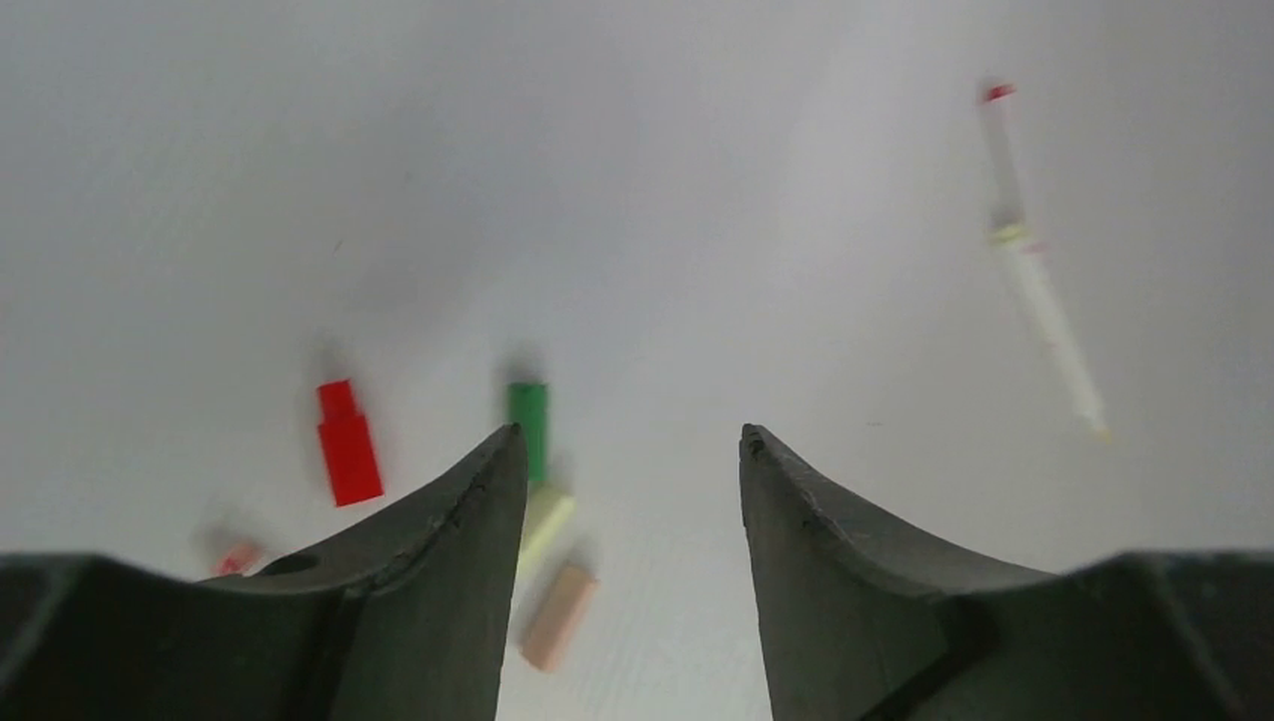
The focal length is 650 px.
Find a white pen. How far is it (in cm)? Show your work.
Position in the image: (1019, 248)
Opposite edges: (983, 96), (1064, 382)
Size in the image = √((1064 − 983)² + (382 − 96)²) = 297 px
True size ≈ 13.5 cm
Distance from the camera = focal length × true size / size in the image = 650 × 13.5 / 297 = 29.5 cm
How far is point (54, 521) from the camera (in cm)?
15.9
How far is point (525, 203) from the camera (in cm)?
20.7
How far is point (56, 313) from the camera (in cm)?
16.1
